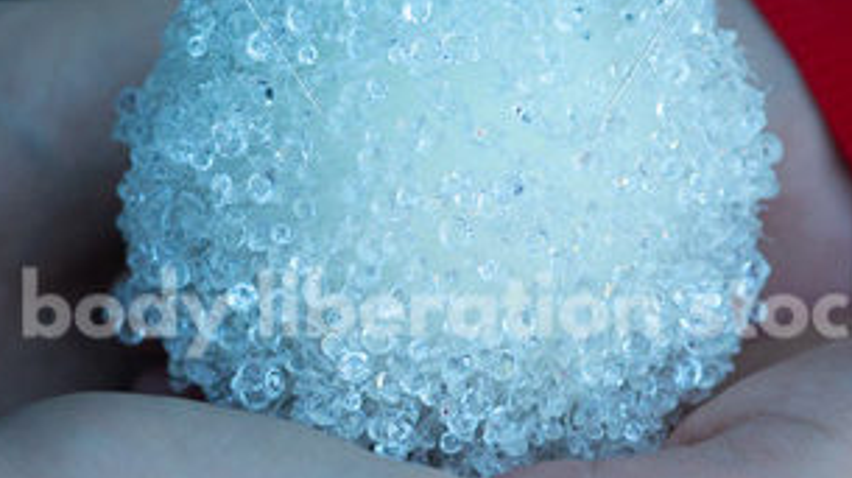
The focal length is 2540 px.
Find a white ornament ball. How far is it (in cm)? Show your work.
Position in the image: (448, 174)
Edge pixels: (118, 129), (755, 208)
Apparent span = sqrt((755 - 118)**2 + (208 - 129)**2) = 642 px
Actual span ~ 9.8 cm
Distance = focal length * actual span / apparent span = 2540 * 9.8 / 642 = 38.8 cm
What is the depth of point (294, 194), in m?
0.381
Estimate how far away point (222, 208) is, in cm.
38.7
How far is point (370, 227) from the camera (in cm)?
37.6
